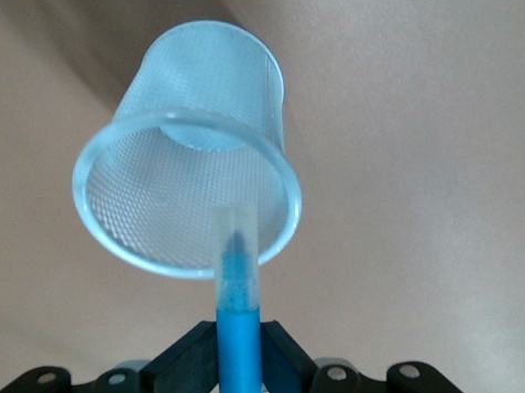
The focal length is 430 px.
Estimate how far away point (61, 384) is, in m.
0.105
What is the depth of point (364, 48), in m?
0.222
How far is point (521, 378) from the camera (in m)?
0.491
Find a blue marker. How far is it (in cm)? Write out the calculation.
Position in the image: (237, 225)
Opposite edges: (217, 326), (259, 325)
Size in the image = √((259 − 217)² + (326 − 325)²) = 42 px
True size ≈ 1.4 cm
Distance = focal length × true size / size in the image = 430 × 1.4 / 42 = 14.3 cm
